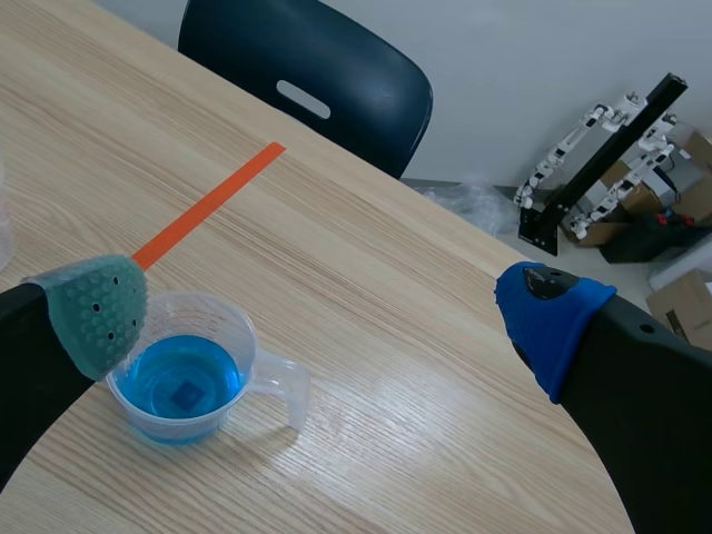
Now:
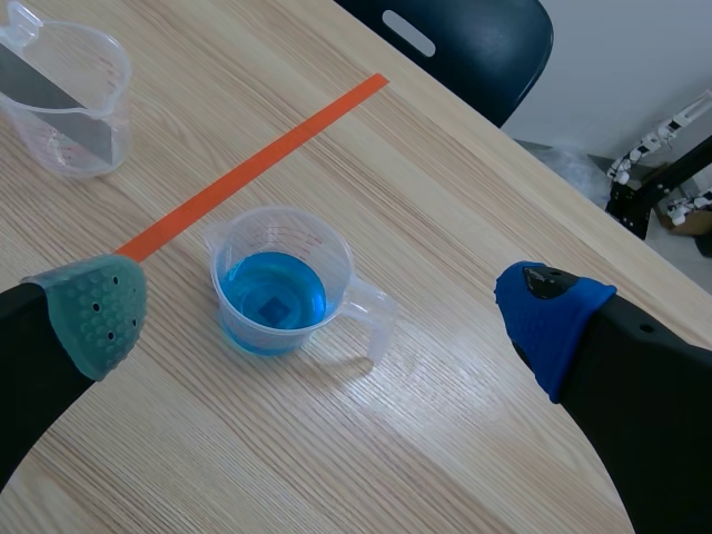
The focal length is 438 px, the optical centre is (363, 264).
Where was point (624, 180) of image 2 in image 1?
[529, 205]
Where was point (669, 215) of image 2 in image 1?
[572, 230]
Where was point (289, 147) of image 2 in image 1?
[190, 225]
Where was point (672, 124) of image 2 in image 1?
[558, 151]
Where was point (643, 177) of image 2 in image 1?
[545, 199]
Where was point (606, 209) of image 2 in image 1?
[519, 233]
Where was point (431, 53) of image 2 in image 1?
[327, 116]
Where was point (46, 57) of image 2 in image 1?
out of view
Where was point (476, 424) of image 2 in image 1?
[409, 473]
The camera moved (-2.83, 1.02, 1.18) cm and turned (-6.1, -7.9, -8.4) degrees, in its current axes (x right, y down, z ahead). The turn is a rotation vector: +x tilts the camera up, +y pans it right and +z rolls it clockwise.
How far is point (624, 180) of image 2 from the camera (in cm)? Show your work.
Match in image 1: (529, 205)
Lens distortion: small
Without the rotation = (529, 205) rotated by (6.1, 7.9, 8.4) degrees = (617, 183)
Shift in x = 617 - 624 = -7 px, too small to triangulate
Depth ≈ 170.7 cm
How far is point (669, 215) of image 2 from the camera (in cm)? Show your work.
Match in image 1: (572, 230)
Lens distortion: small
Without the rotation = (572, 230) rotated by (6.1, 7.9, 8.4) degrees = (661, 217)
Shift in x = 661 - 669 = -8 px, too small to triangulate
Depth ≈ 168.9 cm
